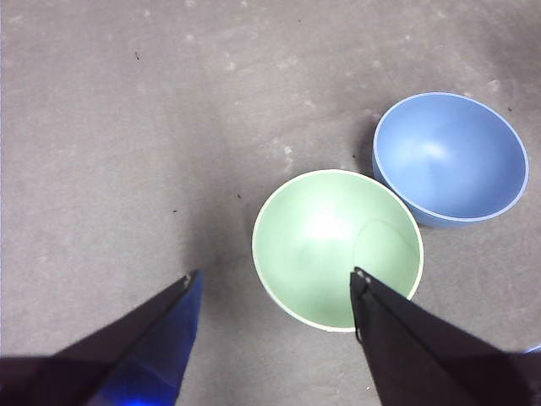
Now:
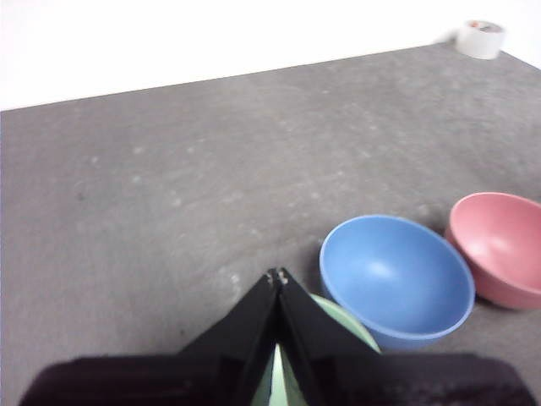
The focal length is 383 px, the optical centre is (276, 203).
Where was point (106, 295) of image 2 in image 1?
[171, 157]
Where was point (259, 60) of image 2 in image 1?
out of view
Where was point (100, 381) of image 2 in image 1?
on the gripper
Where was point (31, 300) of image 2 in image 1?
[106, 157]
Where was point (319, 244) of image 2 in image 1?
[374, 120]
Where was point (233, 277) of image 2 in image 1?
[286, 148]
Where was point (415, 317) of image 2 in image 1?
[461, 200]
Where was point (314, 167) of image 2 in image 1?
[379, 29]
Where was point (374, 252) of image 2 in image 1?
[431, 132]
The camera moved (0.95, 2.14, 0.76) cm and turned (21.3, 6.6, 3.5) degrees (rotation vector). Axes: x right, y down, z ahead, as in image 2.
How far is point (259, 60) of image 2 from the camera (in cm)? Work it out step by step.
Match in image 1: out of view, so can't triangulate
Estimated depth ≈ 81.4 cm
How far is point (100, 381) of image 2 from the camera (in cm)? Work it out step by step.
Match in image 1: it moves with the camera, so can't triangulate
Estimated depth ≈ 5.3 cm
